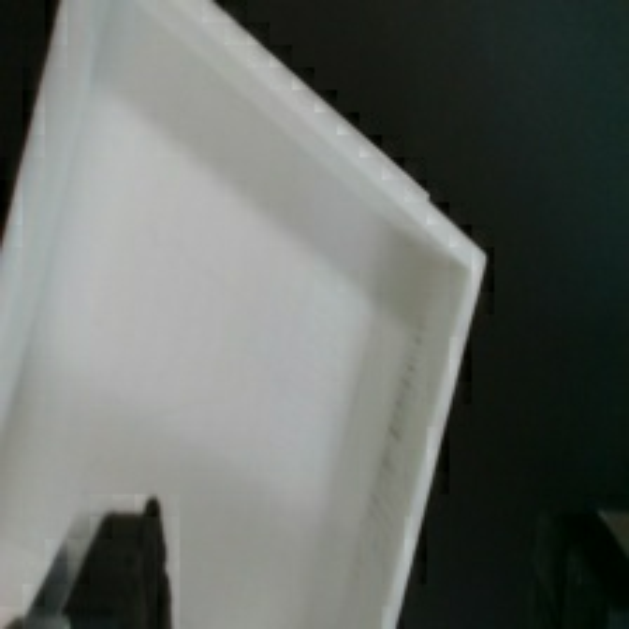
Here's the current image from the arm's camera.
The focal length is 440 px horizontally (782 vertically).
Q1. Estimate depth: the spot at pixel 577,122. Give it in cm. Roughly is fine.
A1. Around 28 cm

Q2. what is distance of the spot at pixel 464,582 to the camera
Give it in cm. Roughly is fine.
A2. Around 28 cm

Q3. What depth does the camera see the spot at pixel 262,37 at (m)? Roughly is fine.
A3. Around 0.23 m

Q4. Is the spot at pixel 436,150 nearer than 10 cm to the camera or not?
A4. Nope

